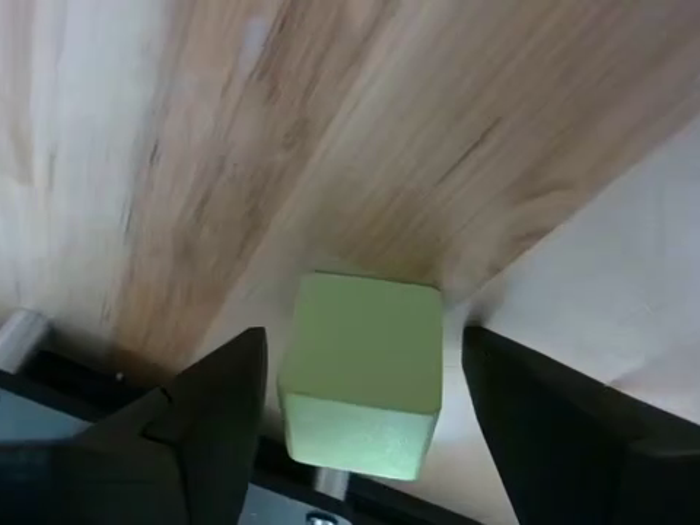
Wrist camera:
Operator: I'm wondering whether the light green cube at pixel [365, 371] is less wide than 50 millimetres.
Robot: Yes
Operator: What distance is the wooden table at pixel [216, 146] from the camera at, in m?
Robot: 0.086
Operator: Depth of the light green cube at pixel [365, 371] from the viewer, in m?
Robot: 0.087
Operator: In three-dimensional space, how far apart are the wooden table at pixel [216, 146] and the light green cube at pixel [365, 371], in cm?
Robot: 4.9
